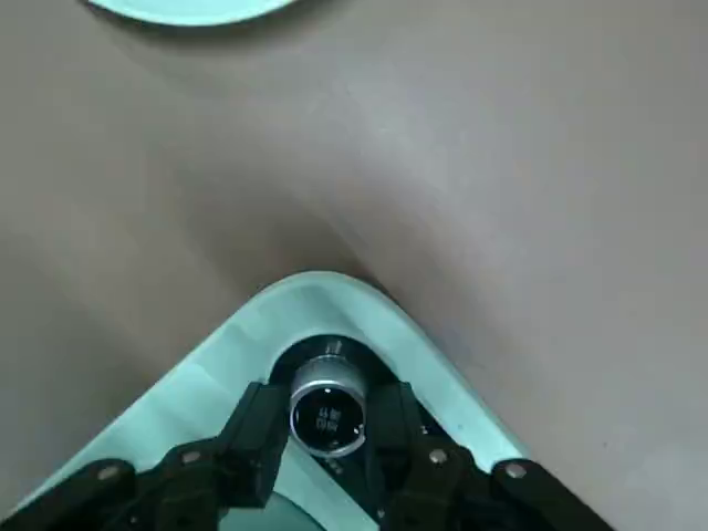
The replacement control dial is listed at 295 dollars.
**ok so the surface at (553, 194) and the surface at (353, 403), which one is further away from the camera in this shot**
surface at (553, 194)

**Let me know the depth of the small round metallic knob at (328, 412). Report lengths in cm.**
16

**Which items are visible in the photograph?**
A pale green appliance-like object with a round silver-rimmed knob, black gripper fingers, part of another pale green object and a plain greyish-brown surface are visible.

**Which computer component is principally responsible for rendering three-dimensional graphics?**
The graphics processing unit

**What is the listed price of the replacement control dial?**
295 dollars

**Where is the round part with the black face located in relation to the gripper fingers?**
It is between the two black gripper fingers.

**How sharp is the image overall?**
Somewhat soft and blurry

